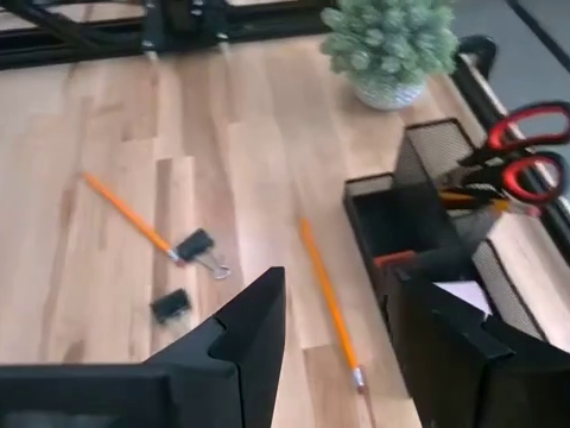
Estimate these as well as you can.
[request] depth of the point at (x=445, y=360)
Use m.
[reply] 0.069 m from the camera.
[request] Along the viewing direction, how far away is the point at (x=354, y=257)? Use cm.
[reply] 38.0 cm from the camera.
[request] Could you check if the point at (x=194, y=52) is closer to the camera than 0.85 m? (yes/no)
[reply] yes
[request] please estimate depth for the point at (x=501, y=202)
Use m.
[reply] It's roughly 0.287 m from the lens.
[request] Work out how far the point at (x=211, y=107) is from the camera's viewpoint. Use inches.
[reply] The camera is 20.2 in from the point at (x=211, y=107).
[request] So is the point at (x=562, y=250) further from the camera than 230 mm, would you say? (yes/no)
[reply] yes
